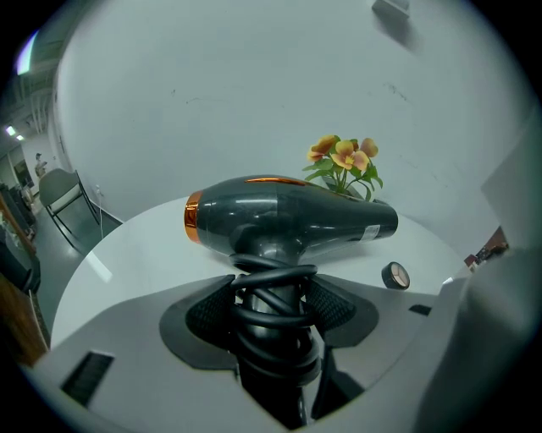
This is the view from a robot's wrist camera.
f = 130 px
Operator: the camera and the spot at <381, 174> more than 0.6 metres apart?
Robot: No
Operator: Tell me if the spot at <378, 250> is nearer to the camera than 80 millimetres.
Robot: No
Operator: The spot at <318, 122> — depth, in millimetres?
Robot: It's about 246 millimetres away.
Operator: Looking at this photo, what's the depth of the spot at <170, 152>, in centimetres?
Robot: Somewhere near 33.4 centimetres.
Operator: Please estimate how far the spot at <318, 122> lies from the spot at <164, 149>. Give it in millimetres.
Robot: I get 472 millimetres.
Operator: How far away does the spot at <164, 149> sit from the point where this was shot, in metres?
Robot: The camera is 0.327 metres from the spot at <164, 149>.
